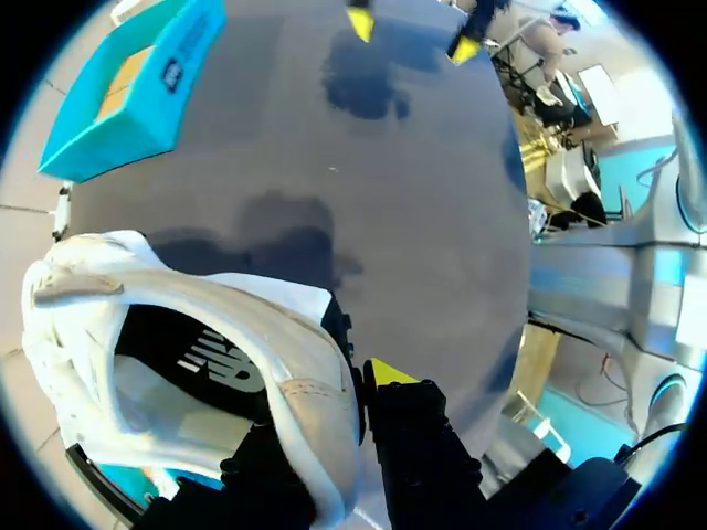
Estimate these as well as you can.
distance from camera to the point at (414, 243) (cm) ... 32
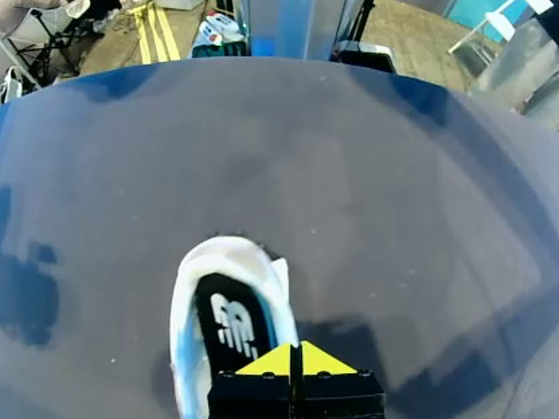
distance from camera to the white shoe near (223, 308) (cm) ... 19
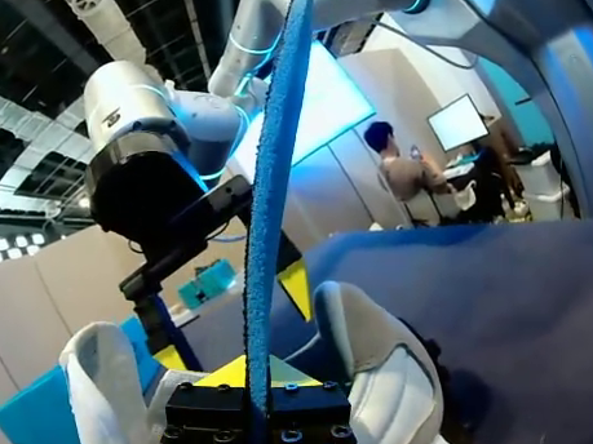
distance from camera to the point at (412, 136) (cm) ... 226
